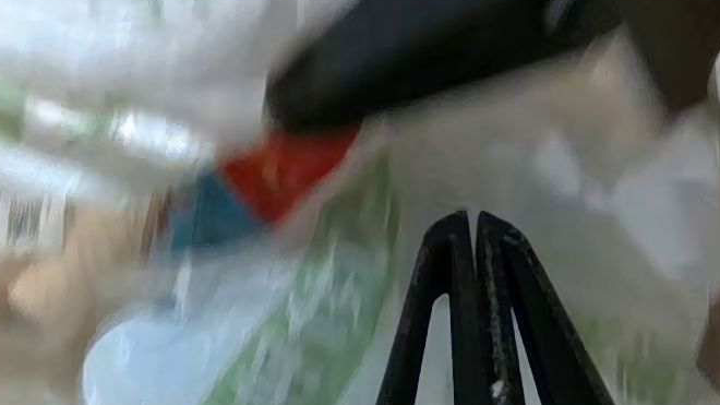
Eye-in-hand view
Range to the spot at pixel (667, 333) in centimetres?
about 21.7 centimeters
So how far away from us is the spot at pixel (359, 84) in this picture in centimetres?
about 16.9 centimeters
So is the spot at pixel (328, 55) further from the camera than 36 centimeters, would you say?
no
